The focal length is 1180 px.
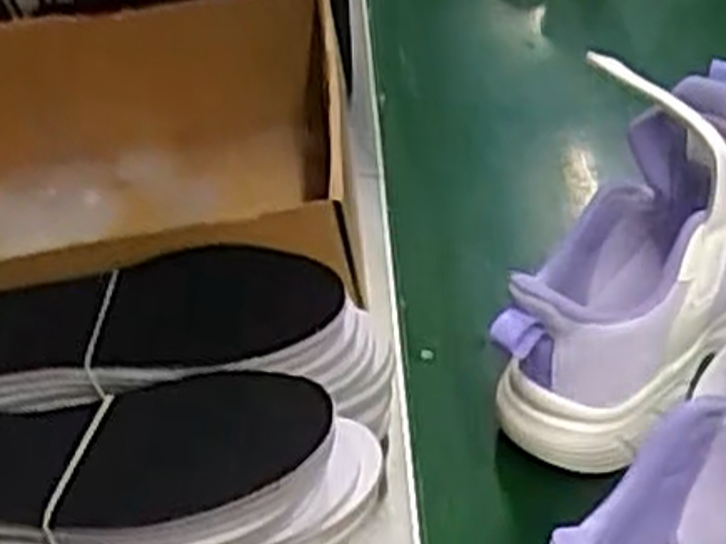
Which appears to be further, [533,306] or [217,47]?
[217,47]

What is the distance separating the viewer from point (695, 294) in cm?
53.4

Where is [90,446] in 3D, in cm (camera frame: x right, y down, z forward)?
(-10.9, 7.2, 50.0)

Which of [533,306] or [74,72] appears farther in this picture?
[74,72]

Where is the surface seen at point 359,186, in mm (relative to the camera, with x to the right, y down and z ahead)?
(0, -51, 725)

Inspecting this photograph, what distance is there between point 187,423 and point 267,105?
0.277 m

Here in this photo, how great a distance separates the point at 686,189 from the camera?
0.601 meters

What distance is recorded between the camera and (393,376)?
561 mm

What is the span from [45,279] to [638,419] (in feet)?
0.933

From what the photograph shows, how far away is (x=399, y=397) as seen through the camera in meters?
0.569

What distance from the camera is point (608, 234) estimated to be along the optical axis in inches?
23.40

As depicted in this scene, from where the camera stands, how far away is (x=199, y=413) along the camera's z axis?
0.501 meters

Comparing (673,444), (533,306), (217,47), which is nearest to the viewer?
(673,444)

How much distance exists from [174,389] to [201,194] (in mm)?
248

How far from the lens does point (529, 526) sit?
1.824 ft

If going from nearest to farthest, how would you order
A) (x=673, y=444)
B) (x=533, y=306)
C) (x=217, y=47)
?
1. (x=673, y=444)
2. (x=533, y=306)
3. (x=217, y=47)

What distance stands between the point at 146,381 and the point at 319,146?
0.260m

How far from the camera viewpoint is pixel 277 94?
28.19 inches

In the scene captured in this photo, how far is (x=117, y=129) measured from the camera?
2.450ft

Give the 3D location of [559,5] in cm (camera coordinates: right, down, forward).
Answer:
(14.7, -19.7, 87.9)

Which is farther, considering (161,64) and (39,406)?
(161,64)

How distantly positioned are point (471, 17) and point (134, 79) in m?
0.305

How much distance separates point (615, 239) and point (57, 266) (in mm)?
274
